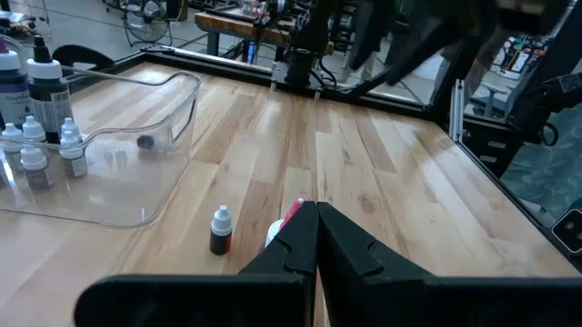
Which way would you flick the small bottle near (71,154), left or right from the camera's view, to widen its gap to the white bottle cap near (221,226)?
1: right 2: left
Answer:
2: left
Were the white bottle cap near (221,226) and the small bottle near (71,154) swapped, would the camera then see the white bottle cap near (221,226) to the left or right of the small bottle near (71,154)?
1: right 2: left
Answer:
2: left
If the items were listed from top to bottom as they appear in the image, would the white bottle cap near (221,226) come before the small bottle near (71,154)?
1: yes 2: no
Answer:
2: no
